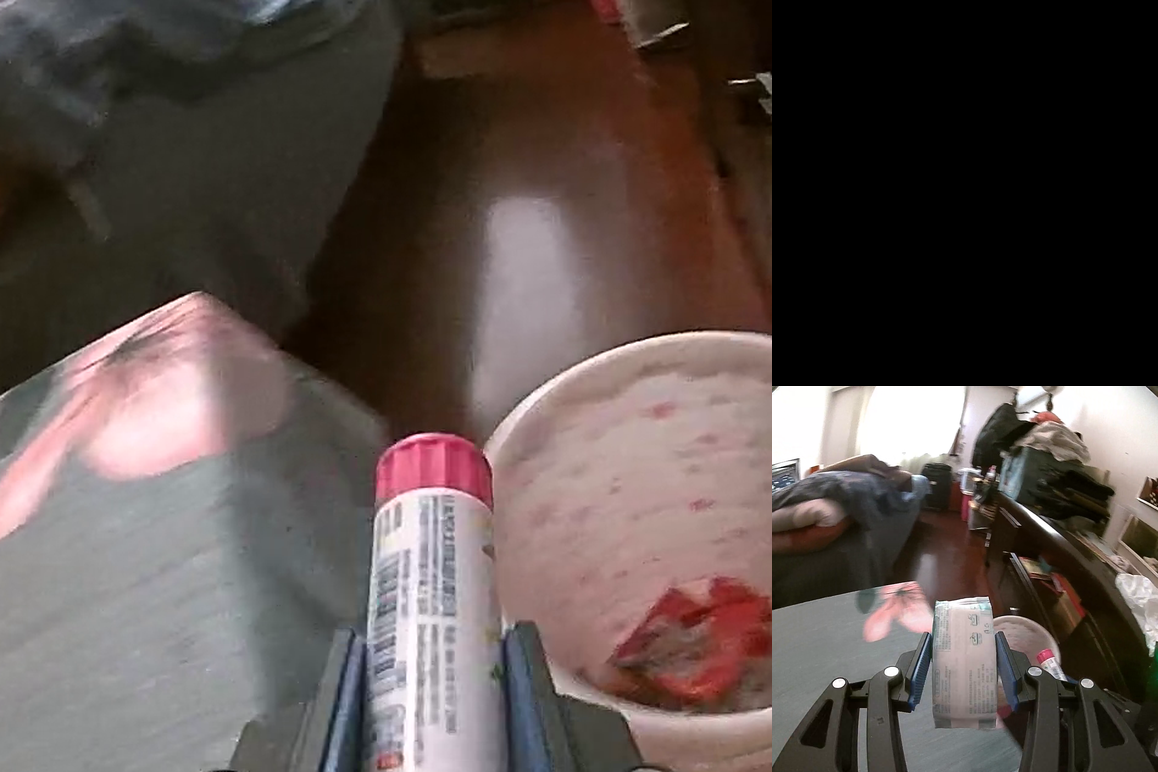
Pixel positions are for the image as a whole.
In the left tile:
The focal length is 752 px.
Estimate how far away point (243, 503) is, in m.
0.283
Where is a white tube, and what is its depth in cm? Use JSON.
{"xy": [431, 661], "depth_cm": 10.6}
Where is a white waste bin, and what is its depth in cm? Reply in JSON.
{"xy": [728, 576], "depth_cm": 49.1}
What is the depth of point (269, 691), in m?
0.215
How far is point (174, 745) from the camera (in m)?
0.206
